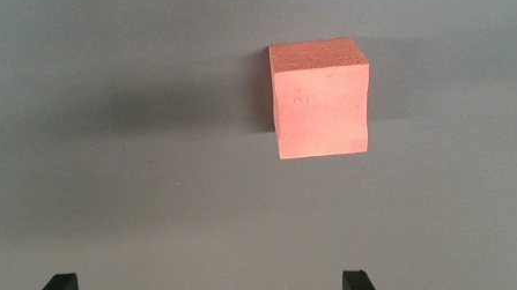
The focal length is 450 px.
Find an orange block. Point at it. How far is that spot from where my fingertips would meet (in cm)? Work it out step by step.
Where the fingertips would meet: at (211, 279), depth ~ 16.4 cm
Orange block: at (319, 76), depth ~ 28.5 cm
Forward = object depth - fingertip depth = 28.5 - 16.4 = 12.1 cm
Right of the fingertips ~ 6.1 cm
Down from the fingertips ~ -8.5 cm
Distance = sqrt(forward**2 + right**2 + down**2) = sqrt(12.1**2 + 6.1**2 + (-8.5)**2) = 16.0 cm
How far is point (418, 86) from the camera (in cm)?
34.8
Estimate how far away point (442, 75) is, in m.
0.34
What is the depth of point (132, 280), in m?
0.44
